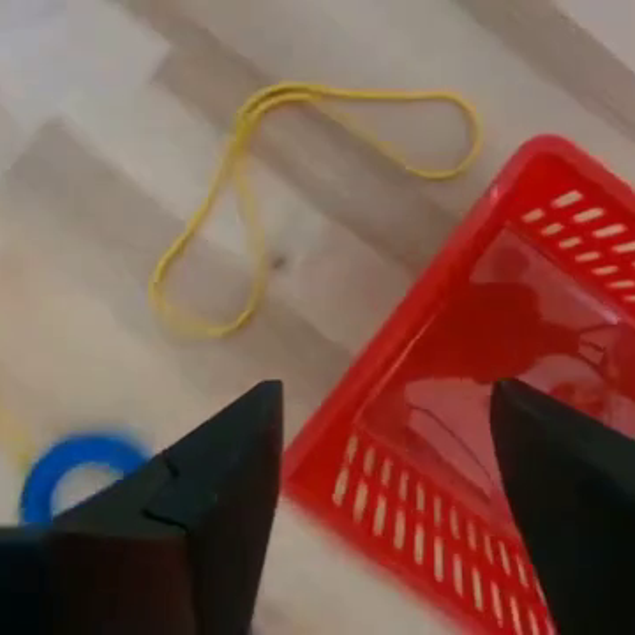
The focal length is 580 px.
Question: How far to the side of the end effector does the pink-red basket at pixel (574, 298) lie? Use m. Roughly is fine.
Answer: right: 0.06

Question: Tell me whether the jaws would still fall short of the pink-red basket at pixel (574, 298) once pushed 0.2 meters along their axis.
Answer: no

